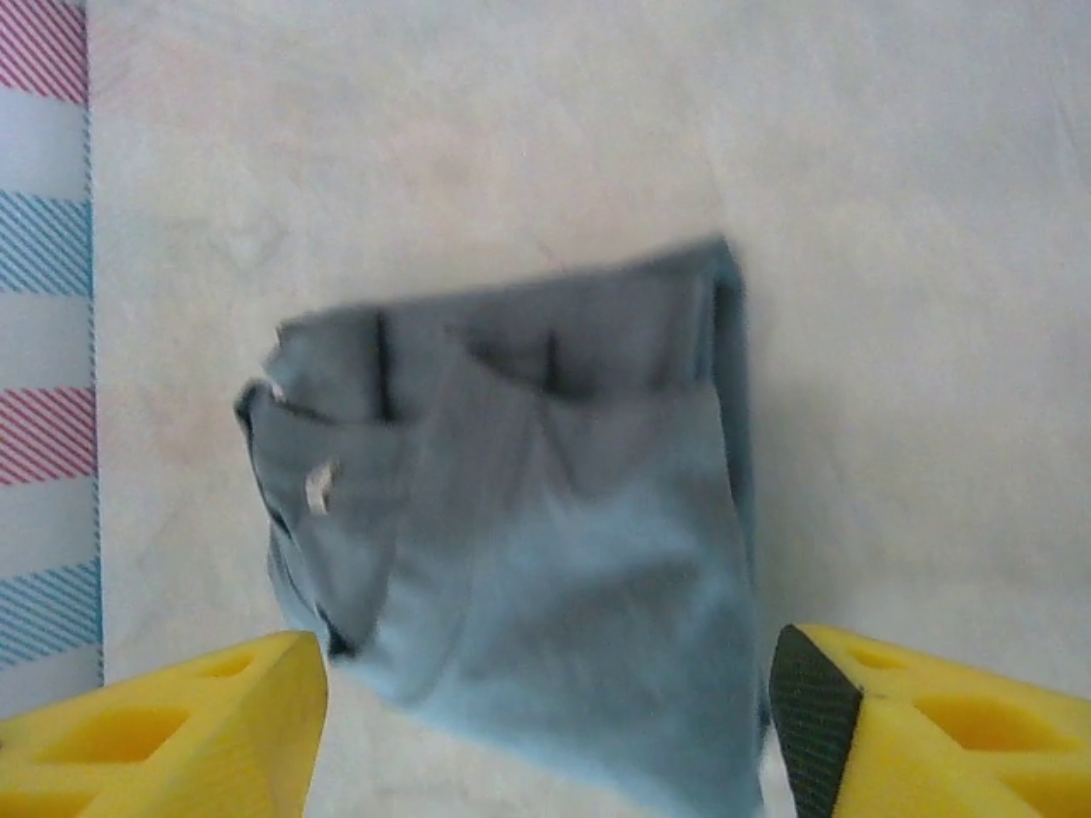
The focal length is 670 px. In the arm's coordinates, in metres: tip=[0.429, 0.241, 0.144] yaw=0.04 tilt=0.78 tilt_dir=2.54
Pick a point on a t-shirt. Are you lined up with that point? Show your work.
T-shirt: pixel (546, 546)
Spot straight below the gripper: (825, 520)
Gap right in the image ≈ -0.052 m
Gap up in the image ≈ -0.002 m
Image right, in the arm's axes = (cos(yaw), sin(yaw)) = (cos(0.04), sin(0.04)) = (0.999, 0.040)
Image up, in the arm's axes = (-sin(yaw), cos(yaw)) = (-0.040, 0.999)
Move = gap right * image right + gap up * image up = -0.052 * (0.999, 0.040) + (-0.002) * (-0.040, 0.999) = (-0.052, -0.004) m
Goal = tip + move = (0.429, 0.241) + (-0.052, -0.004) = (0.377, 0.237) m
Distance to move = sqrt((-0.052)^2 + (-0.004)^2) = 0.052 m
Lined up (within 0.02 m)? 0.052 >= 0.02, so no
